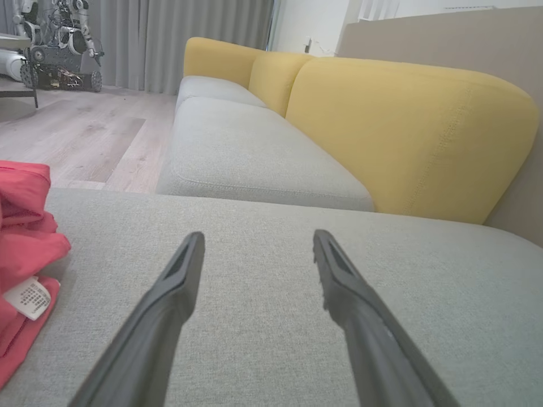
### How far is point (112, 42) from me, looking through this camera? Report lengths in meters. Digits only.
3.006

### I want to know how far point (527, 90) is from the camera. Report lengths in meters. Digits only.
0.751

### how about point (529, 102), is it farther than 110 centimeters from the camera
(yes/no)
No.

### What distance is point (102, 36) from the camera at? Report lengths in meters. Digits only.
2.957

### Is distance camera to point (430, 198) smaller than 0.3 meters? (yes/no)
No.

